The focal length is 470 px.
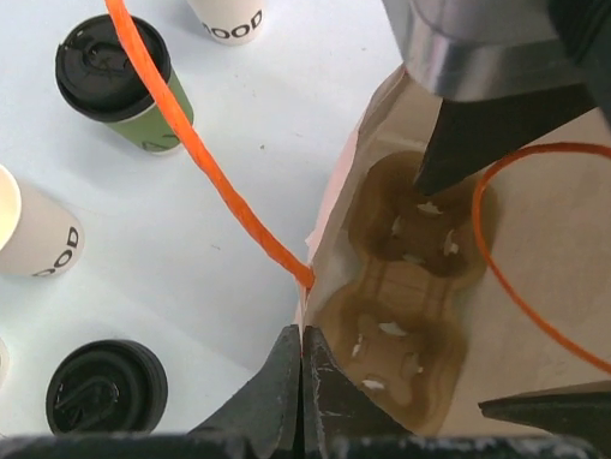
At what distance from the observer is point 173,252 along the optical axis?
355 mm

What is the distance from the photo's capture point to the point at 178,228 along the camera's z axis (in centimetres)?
35.8

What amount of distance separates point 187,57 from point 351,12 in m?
0.146

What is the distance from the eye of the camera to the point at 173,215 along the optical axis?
36.1cm

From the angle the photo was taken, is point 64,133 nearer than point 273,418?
No

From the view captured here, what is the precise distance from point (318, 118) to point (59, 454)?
36.5cm

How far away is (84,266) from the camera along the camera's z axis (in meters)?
0.359

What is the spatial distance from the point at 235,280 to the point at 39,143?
0.674 feet

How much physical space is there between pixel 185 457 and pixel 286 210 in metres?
0.337

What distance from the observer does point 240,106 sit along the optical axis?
38.8cm

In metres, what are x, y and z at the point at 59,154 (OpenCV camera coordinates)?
(-0.202, -0.062, 0.382)

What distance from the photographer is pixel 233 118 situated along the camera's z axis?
1.267ft

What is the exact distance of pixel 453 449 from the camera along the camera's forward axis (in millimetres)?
30

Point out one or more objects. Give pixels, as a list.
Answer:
- loose black lid (106, 391)
- green cup (124, 82)

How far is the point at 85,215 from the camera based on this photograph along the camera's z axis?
36.8 centimetres

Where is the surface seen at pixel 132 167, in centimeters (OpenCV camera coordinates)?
(-13.8, -5.0, 37.3)

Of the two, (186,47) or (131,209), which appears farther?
(186,47)
